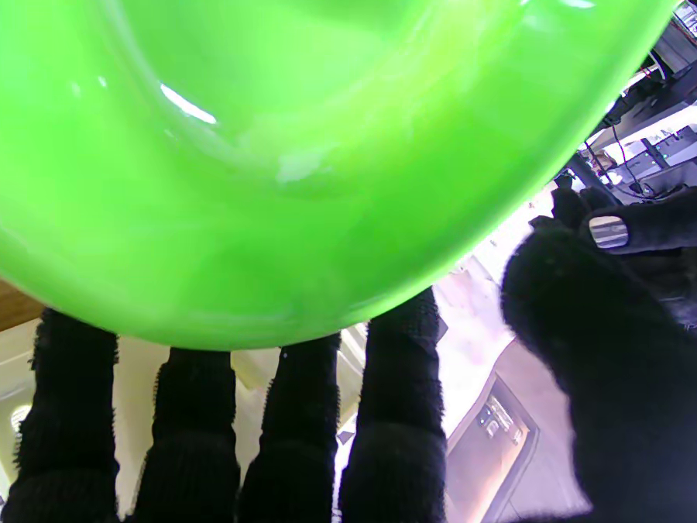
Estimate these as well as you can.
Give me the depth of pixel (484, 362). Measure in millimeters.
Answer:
around 949mm
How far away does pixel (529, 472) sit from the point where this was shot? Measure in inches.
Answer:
around 34.5in
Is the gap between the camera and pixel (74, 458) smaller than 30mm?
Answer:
no
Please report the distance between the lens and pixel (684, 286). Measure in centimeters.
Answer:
around 23.2cm
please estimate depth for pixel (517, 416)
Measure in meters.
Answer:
around 0.931m
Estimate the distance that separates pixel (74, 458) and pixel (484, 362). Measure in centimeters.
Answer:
around 95.4cm
